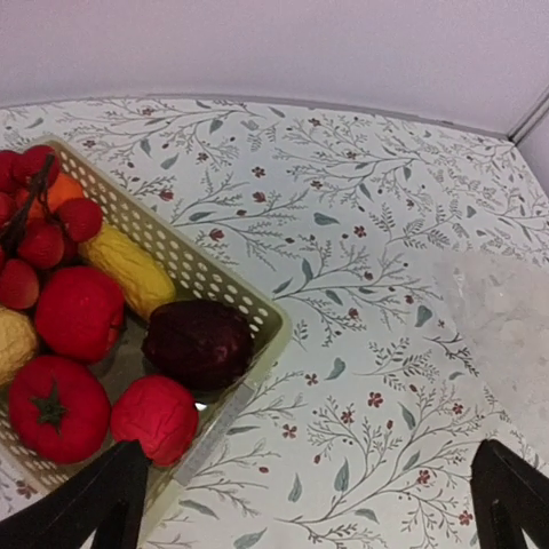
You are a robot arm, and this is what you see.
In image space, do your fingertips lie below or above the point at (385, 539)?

above

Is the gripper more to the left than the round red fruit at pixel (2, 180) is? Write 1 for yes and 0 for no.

0

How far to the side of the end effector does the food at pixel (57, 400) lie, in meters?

left 0.170

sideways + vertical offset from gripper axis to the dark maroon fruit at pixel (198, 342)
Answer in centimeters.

left 7.8, then down 7.4

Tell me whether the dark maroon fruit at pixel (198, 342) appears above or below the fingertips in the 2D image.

above

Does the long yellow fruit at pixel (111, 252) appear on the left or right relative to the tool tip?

left

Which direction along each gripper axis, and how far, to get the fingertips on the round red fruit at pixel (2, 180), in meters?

left 0.242, then up 0.048, then forward 0.182

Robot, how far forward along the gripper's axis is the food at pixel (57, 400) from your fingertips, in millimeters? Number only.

94

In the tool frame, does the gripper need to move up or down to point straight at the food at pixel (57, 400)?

down

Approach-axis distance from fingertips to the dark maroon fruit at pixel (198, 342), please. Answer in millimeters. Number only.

155

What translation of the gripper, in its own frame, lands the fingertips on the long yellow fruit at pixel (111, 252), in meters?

left 0.167, then down 0.030, then forward 0.217

